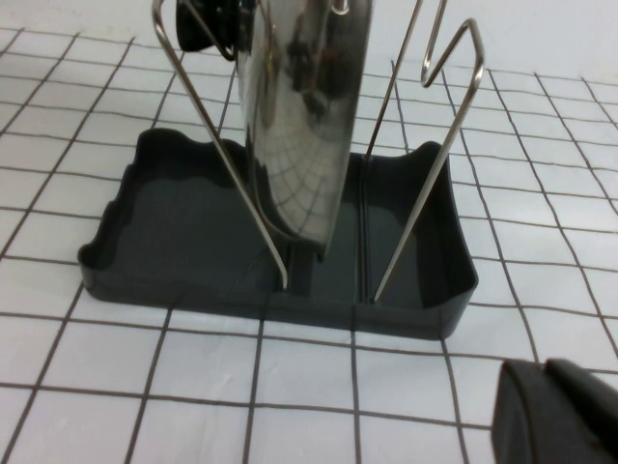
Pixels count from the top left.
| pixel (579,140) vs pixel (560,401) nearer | pixel (560,401) |
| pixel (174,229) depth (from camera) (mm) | 369 |
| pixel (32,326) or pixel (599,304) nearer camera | pixel (32,326) |
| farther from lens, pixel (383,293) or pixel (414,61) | pixel (414,61) |
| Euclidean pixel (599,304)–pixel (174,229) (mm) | 270 |
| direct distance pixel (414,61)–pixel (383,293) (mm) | 331 |
